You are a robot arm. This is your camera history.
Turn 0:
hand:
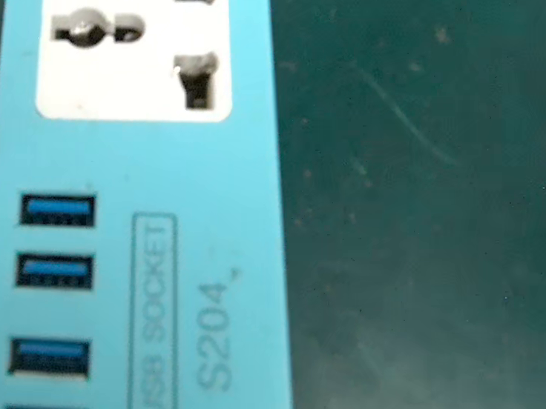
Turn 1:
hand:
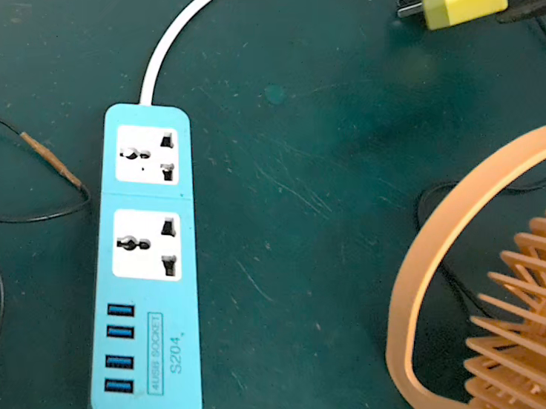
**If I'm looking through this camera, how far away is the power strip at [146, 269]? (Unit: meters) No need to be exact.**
Maybe 0.23 m.

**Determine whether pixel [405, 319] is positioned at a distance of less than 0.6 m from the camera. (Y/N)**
Y

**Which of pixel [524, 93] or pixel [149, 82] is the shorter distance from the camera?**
Looks like pixel [149, 82].

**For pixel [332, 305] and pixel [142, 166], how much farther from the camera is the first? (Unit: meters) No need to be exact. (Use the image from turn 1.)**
0.04 m.

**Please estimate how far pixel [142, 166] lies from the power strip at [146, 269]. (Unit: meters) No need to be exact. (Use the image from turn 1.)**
Around 0.05 m.

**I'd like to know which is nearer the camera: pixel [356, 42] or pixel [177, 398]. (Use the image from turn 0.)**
Pixel [177, 398], it seems.

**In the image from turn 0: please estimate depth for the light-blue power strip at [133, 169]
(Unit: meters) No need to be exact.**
0.08 m or so.

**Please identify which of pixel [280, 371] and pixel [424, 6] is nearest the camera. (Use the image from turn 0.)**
pixel [280, 371]

